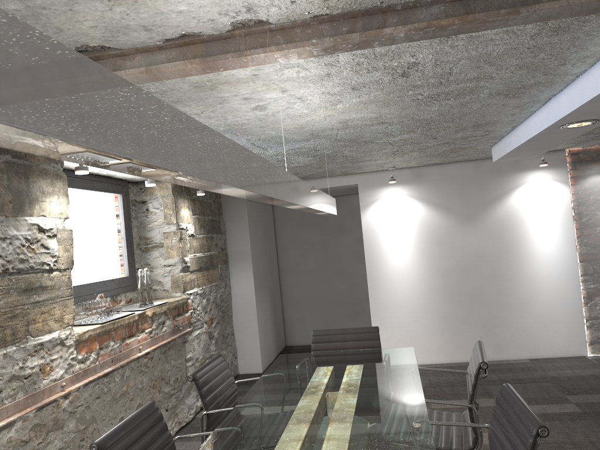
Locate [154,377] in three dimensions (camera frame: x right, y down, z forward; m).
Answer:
(-1.11, 1.17, 3.97)

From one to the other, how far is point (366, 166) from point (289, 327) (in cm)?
297

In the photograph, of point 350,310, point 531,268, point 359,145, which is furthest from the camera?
point 350,310

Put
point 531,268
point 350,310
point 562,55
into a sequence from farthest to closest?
1. point 350,310
2. point 531,268
3. point 562,55

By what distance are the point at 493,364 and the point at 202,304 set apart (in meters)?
3.04

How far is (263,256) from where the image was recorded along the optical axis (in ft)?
21.5

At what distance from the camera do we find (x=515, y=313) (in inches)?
216

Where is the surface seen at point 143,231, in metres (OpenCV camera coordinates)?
(-1.42, 0.06, 4.74)

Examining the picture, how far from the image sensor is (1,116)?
18.7 inches

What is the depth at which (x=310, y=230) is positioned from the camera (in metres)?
7.24

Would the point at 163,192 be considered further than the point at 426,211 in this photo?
No

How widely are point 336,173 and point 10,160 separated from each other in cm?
350

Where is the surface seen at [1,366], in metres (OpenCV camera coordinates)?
(-1.41, 0.67, 2.46)

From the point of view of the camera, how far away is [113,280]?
421 cm

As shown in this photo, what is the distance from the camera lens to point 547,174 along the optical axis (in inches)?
214

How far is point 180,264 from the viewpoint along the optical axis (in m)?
4.71

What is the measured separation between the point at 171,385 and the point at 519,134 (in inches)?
130

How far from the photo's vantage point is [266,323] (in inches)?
250

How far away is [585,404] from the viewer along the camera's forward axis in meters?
4.02

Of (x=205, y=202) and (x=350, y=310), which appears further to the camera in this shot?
(x=350, y=310)

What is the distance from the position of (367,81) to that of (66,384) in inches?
89.2

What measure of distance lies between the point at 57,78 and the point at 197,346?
14.8 ft

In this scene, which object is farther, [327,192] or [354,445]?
[327,192]
